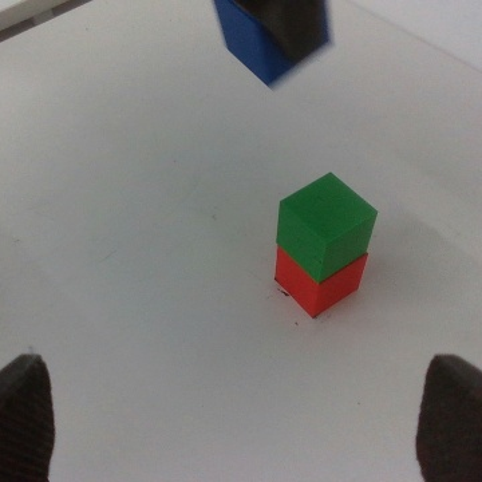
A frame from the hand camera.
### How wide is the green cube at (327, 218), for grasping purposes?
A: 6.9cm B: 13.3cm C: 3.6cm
A: 6.9cm

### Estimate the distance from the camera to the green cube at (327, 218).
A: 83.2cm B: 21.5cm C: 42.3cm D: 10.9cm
C: 42.3cm

